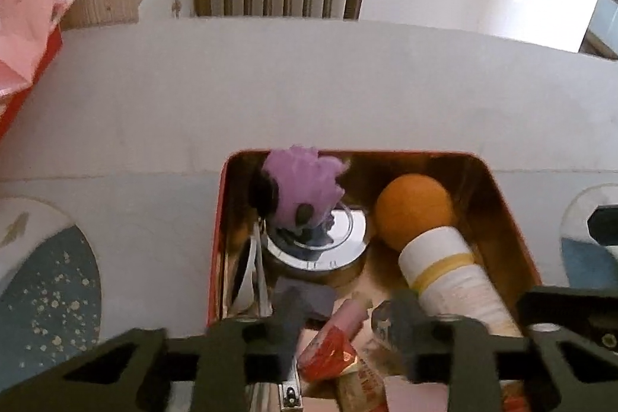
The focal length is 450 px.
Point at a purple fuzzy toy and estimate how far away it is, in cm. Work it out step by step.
Pixel: (294, 190)
Edge pixels: (271, 225), (318, 156)
Span in pixels = √((318 − 271)² + (225 − 156)²) = 83 px
Physical span ≈ 5.1 cm
Distance = focal length × physical span / span in pixels = 450 × 5.1 / 83 = 27.7 cm
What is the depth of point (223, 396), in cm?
6.7
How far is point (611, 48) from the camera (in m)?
2.579
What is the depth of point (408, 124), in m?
0.436
